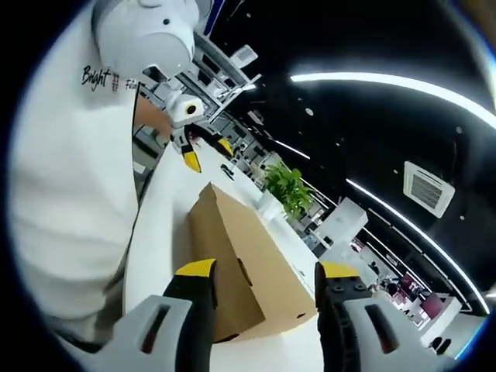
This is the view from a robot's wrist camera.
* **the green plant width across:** 19.0 centimeters
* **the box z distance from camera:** 14.2 centimeters
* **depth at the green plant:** 88.4 centimeters
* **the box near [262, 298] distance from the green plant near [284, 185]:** 76.5 centimeters
